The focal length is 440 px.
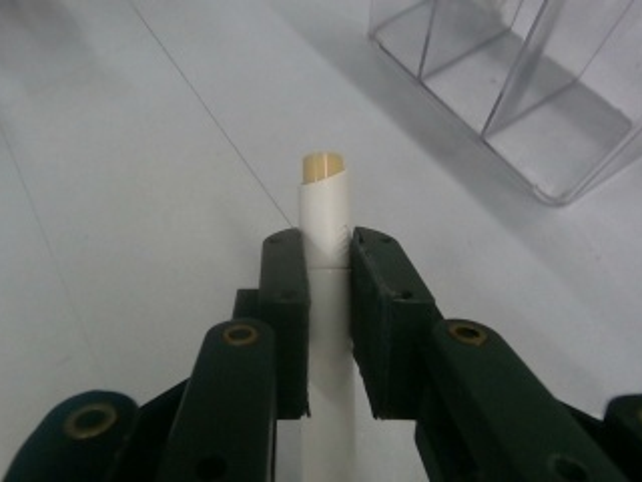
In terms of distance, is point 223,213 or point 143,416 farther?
point 223,213

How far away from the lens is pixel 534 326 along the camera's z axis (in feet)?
0.524

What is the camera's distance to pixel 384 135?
0.196 m

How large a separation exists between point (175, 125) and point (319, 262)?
0.470ft

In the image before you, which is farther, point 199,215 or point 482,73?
point 482,73

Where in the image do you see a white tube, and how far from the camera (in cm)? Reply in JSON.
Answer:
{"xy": [326, 215], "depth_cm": 9.1}

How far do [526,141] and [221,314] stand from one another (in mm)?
145

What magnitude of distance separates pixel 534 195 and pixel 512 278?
0.123 feet

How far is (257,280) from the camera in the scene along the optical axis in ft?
0.554

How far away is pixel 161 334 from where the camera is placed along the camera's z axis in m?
0.162

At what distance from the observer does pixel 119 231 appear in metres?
0.180

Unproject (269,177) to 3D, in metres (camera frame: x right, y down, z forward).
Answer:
(-0.023, -0.028, 0.189)

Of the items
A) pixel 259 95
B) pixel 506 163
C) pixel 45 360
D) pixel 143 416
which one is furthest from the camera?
pixel 259 95

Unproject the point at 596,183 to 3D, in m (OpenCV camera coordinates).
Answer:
(0.109, -0.023, 0.181)

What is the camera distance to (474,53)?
0.212m

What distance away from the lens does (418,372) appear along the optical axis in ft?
0.253

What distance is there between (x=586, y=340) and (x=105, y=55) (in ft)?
0.842

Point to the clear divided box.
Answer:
(554, 91)

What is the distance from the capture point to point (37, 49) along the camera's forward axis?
0.229m
